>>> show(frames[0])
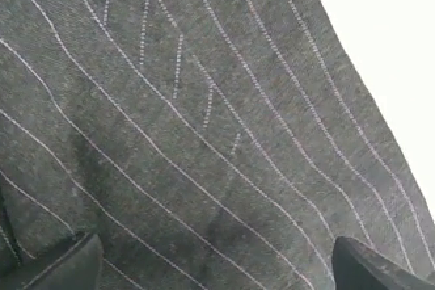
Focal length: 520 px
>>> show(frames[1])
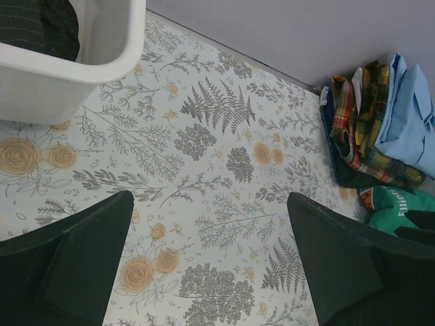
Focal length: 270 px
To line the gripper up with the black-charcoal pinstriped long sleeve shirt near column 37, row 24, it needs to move 0.17m left.
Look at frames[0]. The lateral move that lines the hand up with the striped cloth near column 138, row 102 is 0.02m left.
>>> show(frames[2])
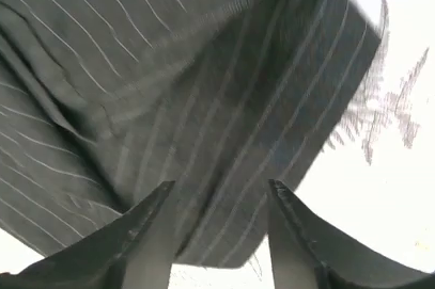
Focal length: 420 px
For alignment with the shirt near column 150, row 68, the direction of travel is left.
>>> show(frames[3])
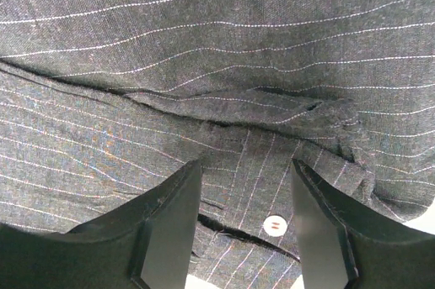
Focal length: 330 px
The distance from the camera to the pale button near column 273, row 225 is 0.16m.
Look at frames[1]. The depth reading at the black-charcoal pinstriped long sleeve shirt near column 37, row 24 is 0.25m.
